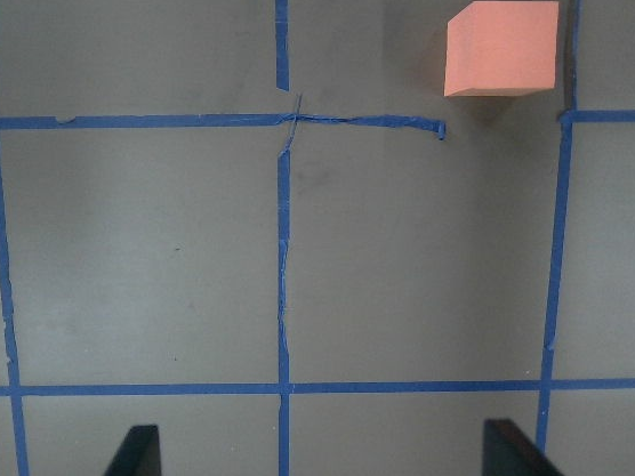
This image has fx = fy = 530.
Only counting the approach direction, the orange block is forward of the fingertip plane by twenty-three centimetres.
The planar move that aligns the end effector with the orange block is fourteen centimetres to the right and seventeen centimetres up.
